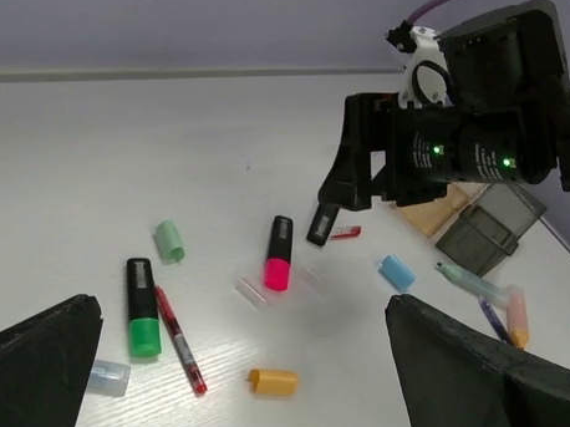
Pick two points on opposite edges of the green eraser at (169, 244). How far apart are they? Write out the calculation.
Physical size ≈ 4.4 cm
Opposite edges: (161, 221), (175, 262)
Apparent size = √((175 − 161)² + (262 − 221)²) = 43 px
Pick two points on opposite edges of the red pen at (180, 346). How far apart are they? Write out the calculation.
Physical size ≈ 11.2 cm
Opposite edges: (155, 288), (202, 394)
Apparent size = √((202 − 155)² + (394 − 288)²) = 116 px
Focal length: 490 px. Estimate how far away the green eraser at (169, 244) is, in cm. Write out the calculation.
Distance = focal length × physical size ÷ apparent size = 490 × 4.4 ÷ 43 = 50.1 cm
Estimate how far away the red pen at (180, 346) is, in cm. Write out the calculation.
Distance = focal length × physical size ÷ apparent size = 490 × 11.2 ÷ 116 = 47.3 cm
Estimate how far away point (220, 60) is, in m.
0.770
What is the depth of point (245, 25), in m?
0.740
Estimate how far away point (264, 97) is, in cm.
74.3
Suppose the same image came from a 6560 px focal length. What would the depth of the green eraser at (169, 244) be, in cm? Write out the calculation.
Distance = focal length × physical size ÷ apparent size = 6560 × 4.4 ÷ 43 = 671.3 cm
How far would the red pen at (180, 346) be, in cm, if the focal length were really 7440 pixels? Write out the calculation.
Distance = focal length × physical size ÷ apparent size = 7440 × 11.2 ÷ 116 = 718.3 cm
